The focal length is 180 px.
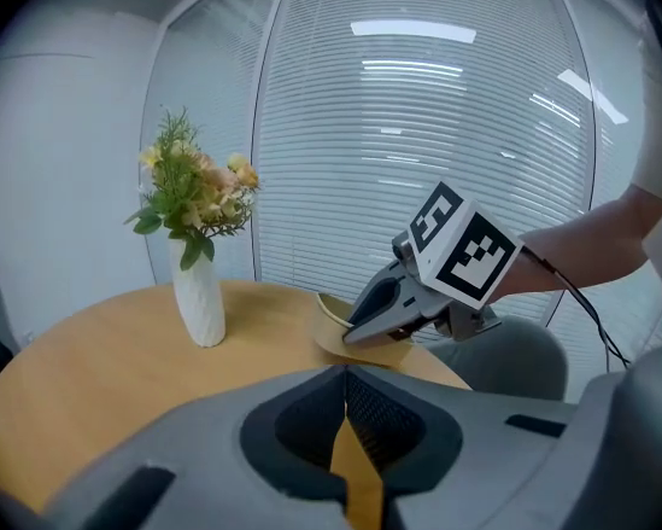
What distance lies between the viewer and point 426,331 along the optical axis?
1.748 ft

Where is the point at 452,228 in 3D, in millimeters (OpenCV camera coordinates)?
(78, -24, 102)

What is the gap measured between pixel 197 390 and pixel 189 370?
0.040m

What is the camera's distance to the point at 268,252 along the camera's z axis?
68.4 cm

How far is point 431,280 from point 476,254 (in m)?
0.038

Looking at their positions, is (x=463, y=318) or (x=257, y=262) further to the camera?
(x=257, y=262)

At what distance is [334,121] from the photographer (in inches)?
18.37

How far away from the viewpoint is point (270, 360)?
247mm

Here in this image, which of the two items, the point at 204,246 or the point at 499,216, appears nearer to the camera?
the point at 204,246

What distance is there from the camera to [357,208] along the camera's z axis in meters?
0.523

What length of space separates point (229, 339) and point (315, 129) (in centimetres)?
59.3

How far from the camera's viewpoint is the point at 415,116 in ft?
1.286

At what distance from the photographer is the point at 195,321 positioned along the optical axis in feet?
0.800

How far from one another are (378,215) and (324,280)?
0.922ft

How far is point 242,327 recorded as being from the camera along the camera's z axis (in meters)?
0.306

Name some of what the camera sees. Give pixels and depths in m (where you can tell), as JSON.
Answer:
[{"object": "grey chair", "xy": [505, 359]}, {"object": "container", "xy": [333, 320], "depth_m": 0.204}]

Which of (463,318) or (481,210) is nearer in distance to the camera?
(481,210)

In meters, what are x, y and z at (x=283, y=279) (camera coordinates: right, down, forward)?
(-0.182, 0.055, 0.695)
